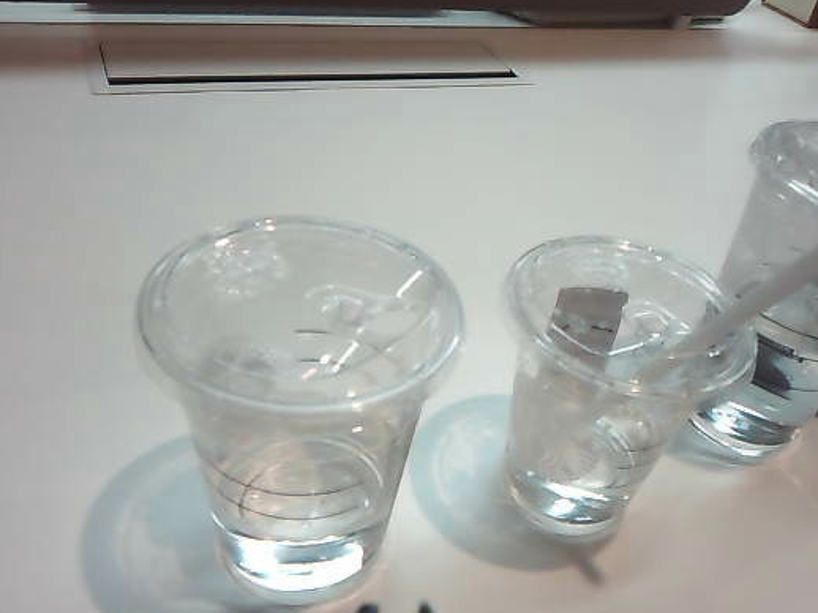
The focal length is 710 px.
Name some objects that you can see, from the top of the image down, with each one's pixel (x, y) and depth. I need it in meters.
clear plastic cup: [302, 359], 0.203 m
clear plastic cup: [588, 427], 0.259 m

